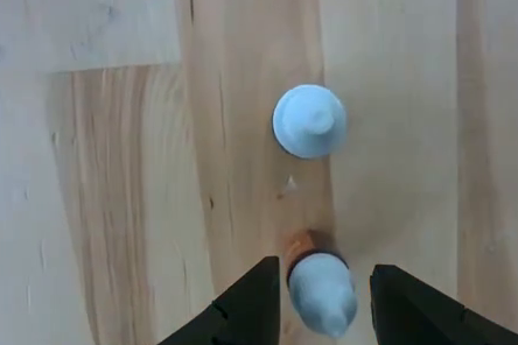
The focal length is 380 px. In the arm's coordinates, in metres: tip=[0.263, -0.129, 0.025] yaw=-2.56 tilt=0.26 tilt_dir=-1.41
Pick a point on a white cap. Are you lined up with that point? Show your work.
White cap: pixel (309, 117)
Where the gripper would land: (331, 276)
Error right in the picture ≈ -0.010 m
Error up in the picture ≈ 0.041 m
Picture right, in the arm's axes = (cos(yaw), sin(yaw)) = (cos(-2.56), sin(-2.56)) = (-0.836, -0.549)
Picture up, in the arm's axes = (-sin(yaw), cos(yaw)) = (0.549, -0.836)
Move = error right × picture right + error up × picture up = -0.010 × (-0.836, -0.549) + 0.041 × (0.549, -0.836) = (0.031, -0.029) m
Target = tip + move = (0.263, -0.129) + (0.031, -0.029) = (0.294, -0.158) m
Distance to move = √(0.031² + (-0.029)²) = 0.042 m
Lined up (within 0.02 m)? 0.042 ≥ 0.02, so no
